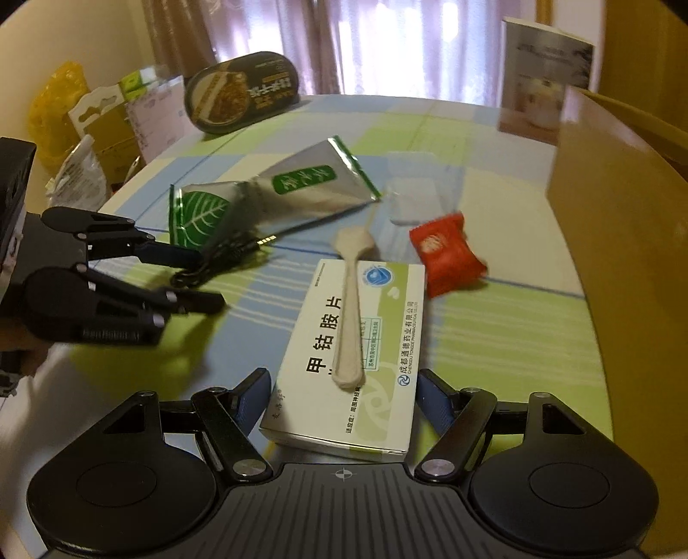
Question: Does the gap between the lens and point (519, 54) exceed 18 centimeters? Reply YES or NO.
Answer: YES

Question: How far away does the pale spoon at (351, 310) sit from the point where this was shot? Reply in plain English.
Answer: The camera depth at the pale spoon at (351, 310) is 16.0 centimeters.

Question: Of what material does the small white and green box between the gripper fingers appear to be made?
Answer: Thin cardboard

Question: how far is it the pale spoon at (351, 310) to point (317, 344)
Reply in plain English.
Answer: The estimated distance from point (317, 344) to the pale spoon at (351, 310) is 2.4 centimeters.

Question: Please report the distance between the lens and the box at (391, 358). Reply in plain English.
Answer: The estimated depth of the box at (391, 358) from the camera is 13.7 centimeters.

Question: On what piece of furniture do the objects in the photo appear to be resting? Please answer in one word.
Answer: Table

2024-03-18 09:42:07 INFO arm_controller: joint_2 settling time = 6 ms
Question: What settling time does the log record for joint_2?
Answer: 6 ms

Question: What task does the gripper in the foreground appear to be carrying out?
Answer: Grasping a small medicine box

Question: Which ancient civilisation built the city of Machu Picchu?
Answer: The Inca civilisation

